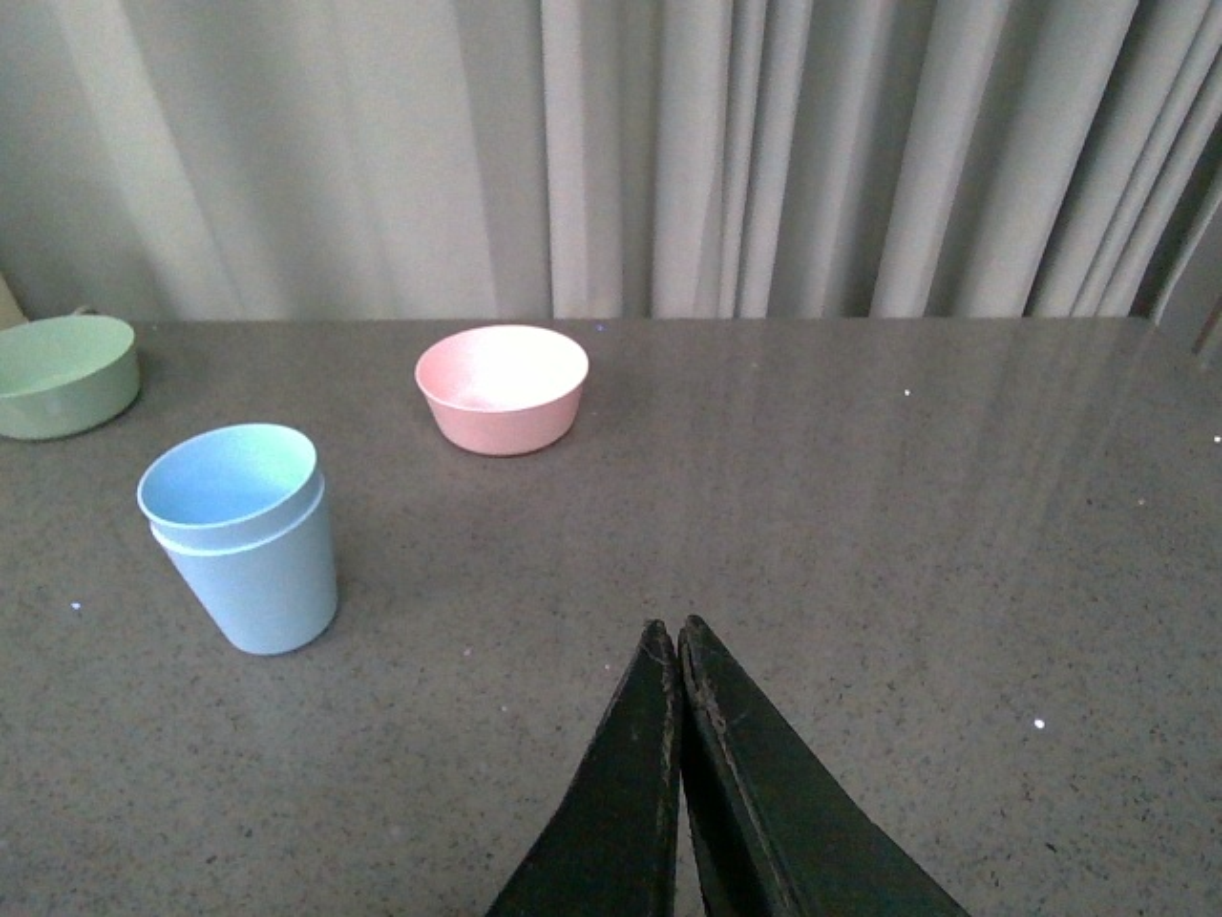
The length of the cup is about 115 mm.
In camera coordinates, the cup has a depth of 382 mm.
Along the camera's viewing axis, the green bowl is 590 mm out.
